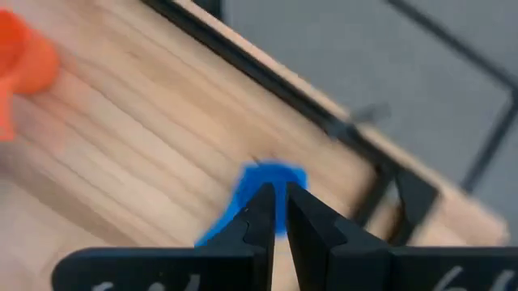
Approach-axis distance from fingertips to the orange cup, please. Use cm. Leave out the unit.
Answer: 20.3
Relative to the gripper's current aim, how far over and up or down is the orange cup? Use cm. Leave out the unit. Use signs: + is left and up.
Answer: [26.1, 4.1]
